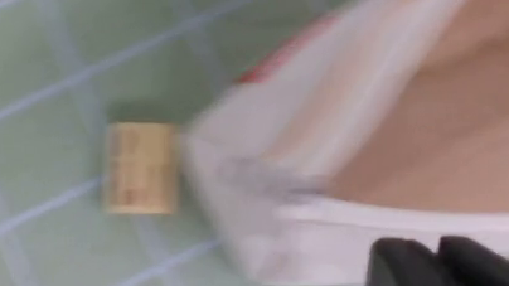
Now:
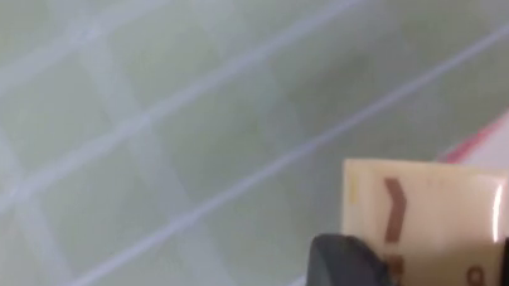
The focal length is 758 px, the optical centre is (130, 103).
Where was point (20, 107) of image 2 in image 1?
out of view
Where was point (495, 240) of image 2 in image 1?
moved
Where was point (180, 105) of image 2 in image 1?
out of view
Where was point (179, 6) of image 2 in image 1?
out of view
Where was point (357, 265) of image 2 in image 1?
on the gripper
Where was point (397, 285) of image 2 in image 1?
on the gripper
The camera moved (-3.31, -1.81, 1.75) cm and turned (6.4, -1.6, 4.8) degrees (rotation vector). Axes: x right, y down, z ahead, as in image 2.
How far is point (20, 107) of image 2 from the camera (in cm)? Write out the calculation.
Same point in image 1: out of view, so can't triangulate
Depth ≈ 29.8 cm
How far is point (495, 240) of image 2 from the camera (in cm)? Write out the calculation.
Same point in image 1: it moved, so can't triangulate
Depth ≈ 10.6 cm
